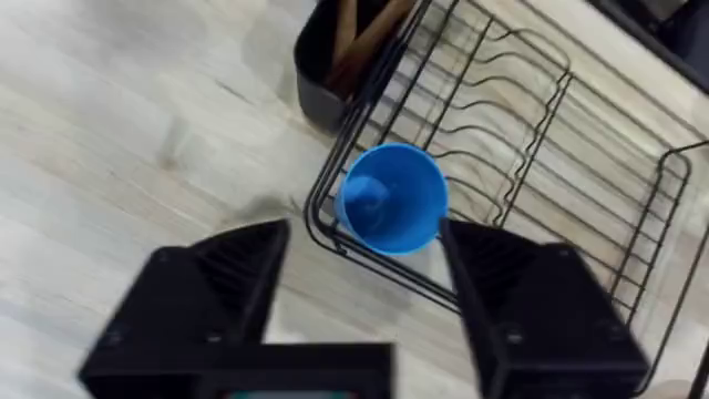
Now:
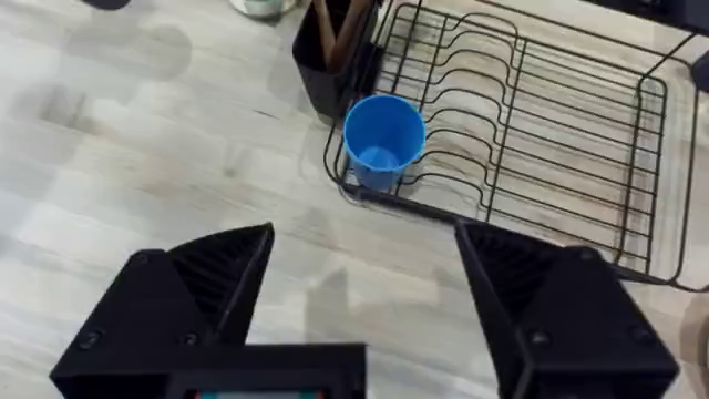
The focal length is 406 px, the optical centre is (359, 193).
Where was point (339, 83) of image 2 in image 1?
[348, 108]
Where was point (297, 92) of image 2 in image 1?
[281, 72]
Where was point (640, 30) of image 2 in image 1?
[685, 96]
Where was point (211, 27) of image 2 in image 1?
out of view
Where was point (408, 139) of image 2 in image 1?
[414, 191]
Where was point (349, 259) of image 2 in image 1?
[307, 306]
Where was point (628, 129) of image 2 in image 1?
[638, 208]
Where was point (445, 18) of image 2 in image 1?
[490, 20]
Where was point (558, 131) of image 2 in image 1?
[571, 196]
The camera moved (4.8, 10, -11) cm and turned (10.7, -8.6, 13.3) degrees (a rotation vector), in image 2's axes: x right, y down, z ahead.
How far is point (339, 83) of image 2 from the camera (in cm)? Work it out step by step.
In image 1: (348, 108)
Lens distortion: small
With the camera's turn undone = (348, 108) rotated by (-10.7, 8.6, -13.3) degrees = (398, 182)
Parallax in y = 182 - 83 = 99 px
Pixels from centre = 182 - 193 = -11 px
Depth = (focal length × move down - pixels from centre × move ahead) / parallax = (406 × 10 - (-11) × (-11)) / 99 = (4060 - 121) / 99 = 3939 / 99 = 39.8 cm
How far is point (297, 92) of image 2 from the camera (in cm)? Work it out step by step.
In image 1: (281, 72)
Lens distortion: small
With the camera's turn undone = (281, 72) rotated by (-10.7, 8.6, -13.3) degrees = (328, 165)
Parallax in y = 165 - 92 = 73 px
Pixels from centre = 165 - 193 = -28 px
Depth = (focal length × move down - pixels from centre × move ahead) / parallax = (406 × 10 - (-28) × (-11)) / 73 = (4060 - 308) / 73 = 3752 / 73 = 51.4 cm
